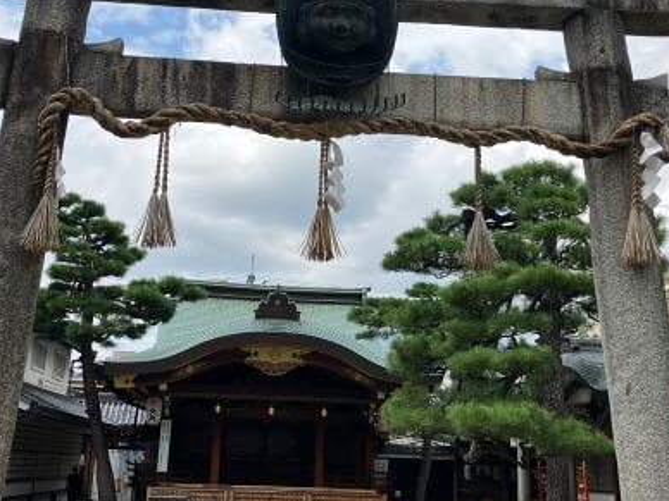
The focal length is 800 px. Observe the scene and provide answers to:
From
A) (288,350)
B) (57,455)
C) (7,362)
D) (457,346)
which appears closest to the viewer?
(7,362)

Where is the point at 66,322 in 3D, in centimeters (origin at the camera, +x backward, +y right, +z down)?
(-1906, -635, 170)

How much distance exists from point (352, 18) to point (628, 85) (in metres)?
1.81

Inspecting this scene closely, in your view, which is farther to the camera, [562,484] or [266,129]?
[562,484]

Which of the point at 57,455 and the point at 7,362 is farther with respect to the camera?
the point at 57,455

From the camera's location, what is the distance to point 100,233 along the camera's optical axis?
19733 millimetres

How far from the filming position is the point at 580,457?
40.6 feet

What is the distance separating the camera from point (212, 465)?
66.8ft

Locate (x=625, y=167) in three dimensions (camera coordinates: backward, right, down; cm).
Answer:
(-486, 176, -50)

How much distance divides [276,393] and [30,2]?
1676 centimetres

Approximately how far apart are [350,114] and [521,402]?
7.89m

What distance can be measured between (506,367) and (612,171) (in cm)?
735

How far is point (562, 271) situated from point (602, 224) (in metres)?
7.37

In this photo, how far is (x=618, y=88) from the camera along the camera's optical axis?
496 centimetres

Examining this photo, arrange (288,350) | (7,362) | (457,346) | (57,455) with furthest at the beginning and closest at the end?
(57,455)
(288,350)
(457,346)
(7,362)

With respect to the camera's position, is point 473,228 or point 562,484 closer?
point 473,228

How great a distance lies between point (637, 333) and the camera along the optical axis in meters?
4.67

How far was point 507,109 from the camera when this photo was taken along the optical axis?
4.93 metres

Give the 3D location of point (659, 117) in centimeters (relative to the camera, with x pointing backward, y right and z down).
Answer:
(-478, 194, -79)

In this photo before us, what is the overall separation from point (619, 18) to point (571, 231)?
728 centimetres

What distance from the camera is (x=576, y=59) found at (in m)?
5.12

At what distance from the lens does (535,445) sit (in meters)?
11.7

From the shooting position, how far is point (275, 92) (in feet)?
15.6
